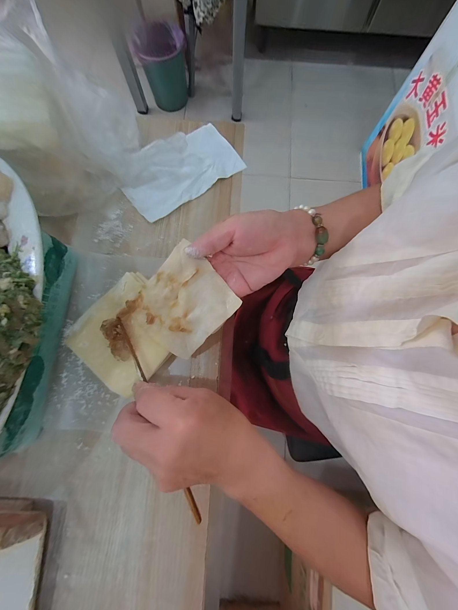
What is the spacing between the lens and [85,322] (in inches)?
9.81

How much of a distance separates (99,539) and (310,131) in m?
1.74

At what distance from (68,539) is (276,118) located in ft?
5.73

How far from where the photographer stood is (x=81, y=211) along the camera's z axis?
306mm

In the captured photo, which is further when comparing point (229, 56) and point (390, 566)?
point (229, 56)

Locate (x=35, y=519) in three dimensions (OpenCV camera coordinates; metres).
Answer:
(-0.182, 0.201, 0.216)

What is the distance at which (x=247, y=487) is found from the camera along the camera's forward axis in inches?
7.66

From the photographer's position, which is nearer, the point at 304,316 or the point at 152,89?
the point at 304,316

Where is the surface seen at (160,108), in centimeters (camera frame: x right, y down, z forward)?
(-37.4, -107.5, 125.7)

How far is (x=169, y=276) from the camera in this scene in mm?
239

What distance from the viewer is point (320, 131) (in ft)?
4.38

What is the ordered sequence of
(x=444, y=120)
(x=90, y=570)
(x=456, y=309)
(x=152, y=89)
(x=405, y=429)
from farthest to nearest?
(x=152, y=89)
(x=444, y=120)
(x=90, y=570)
(x=405, y=429)
(x=456, y=309)

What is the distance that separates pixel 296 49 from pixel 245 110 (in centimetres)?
52.7

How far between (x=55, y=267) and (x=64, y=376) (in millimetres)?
123

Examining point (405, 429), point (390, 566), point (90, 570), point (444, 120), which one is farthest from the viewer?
point (444, 120)

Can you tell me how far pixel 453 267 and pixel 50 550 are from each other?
42.5 cm

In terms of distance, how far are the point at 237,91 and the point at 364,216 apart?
5.070ft

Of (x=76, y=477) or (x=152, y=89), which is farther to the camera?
(x=152, y=89)

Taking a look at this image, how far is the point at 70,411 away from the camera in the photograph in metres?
0.26

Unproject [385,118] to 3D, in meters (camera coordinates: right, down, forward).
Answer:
(0.710, -0.847, 1.044)

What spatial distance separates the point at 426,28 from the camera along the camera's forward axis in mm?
1442

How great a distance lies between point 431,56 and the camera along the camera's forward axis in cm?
80.1

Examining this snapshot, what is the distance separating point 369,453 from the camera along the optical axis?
18.7 cm
